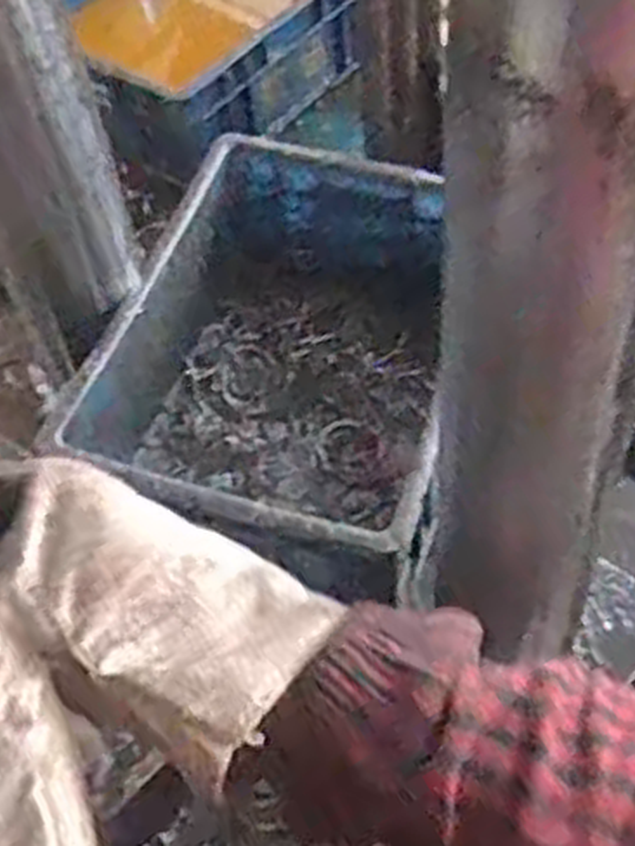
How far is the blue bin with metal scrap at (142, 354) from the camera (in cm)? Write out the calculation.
Edge pixels: (432, 173), (244, 544)
Real size ≈ 33.2 cm
Size in pixels = √((432 − 244)² + (544 − 173)²) = 416 px
Focal length ≈ 1110 px
Depth = focal length × real size ÷ size in pixels = 1110 × 33.2 ÷ 416 = 88.6 cm
